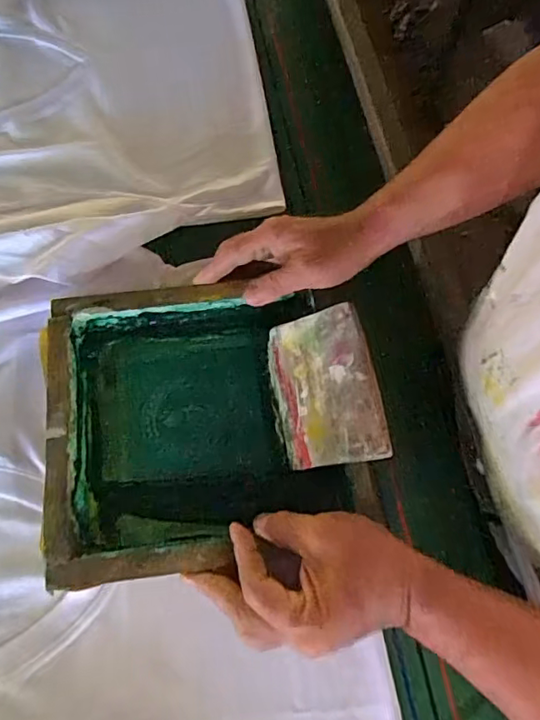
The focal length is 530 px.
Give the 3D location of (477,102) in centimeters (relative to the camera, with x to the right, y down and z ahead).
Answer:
(17.9, -22.5, 43.8)

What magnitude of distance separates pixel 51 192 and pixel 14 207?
0.044 metres

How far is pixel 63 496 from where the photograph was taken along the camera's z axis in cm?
44.3

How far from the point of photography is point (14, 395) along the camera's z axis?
507mm

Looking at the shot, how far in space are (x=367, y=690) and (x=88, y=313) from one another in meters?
0.380

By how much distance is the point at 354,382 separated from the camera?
44.8 cm

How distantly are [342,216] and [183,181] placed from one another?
7.99 inches

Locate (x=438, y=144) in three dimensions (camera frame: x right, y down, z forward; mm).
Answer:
(148, -193, 451)

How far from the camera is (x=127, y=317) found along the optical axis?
0.501 m

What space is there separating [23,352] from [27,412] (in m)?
0.061

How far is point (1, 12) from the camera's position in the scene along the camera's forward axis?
0.606m

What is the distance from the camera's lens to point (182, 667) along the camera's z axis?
1.549 feet

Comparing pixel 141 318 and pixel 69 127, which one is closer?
pixel 141 318

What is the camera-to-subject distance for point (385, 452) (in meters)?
0.435

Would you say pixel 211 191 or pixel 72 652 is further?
pixel 211 191

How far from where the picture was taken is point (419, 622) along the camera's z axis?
400mm

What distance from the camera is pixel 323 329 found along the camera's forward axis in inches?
18.46

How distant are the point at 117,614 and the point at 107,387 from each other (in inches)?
7.33

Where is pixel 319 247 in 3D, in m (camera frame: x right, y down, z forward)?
(0.042, -0.101, 0.449)

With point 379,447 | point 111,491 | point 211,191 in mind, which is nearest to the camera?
point 379,447

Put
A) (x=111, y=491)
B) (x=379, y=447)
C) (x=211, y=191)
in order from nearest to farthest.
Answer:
1. (x=379, y=447)
2. (x=111, y=491)
3. (x=211, y=191)

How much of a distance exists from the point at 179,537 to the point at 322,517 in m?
0.130
